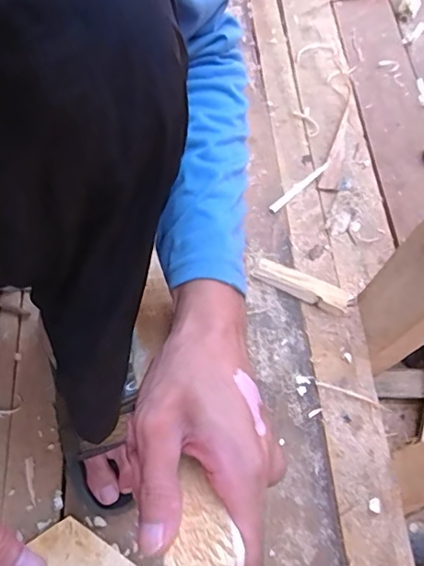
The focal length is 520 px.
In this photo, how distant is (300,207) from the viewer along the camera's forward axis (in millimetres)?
763

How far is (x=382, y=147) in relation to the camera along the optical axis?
2.763 ft

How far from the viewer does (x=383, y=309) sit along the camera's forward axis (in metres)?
0.63

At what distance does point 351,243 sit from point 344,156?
0.16 metres

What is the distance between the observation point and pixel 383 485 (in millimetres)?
590

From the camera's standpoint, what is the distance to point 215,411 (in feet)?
0.85

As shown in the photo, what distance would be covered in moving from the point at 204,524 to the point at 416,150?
29.51 inches

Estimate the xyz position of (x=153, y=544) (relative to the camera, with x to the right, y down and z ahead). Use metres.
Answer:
(-0.028, 0.124, 0.238)

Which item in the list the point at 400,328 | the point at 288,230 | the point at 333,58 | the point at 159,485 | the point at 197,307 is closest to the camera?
the point at 159,485

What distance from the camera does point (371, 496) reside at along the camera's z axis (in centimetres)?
57.8

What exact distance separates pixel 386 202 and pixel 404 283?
0.23 m

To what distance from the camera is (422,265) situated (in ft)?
1.82

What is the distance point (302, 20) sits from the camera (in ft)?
3.20

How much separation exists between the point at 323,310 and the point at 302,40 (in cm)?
53.4

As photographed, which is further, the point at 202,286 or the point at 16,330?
the point at 16,330

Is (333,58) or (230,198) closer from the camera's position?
(230,198)

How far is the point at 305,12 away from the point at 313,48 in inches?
3.69

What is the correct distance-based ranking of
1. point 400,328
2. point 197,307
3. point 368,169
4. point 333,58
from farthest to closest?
point 333,58 → point 368,169 → point 400,328 → point 197,307

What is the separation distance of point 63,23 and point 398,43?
93.1cm

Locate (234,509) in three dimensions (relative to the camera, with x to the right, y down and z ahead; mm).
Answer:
(10, 110, 249)

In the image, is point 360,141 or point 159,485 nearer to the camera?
point 159,485

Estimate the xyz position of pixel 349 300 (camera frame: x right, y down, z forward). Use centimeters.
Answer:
(17.3, 2.3, 68.8)

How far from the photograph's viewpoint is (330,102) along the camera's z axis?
87.9 centimetres
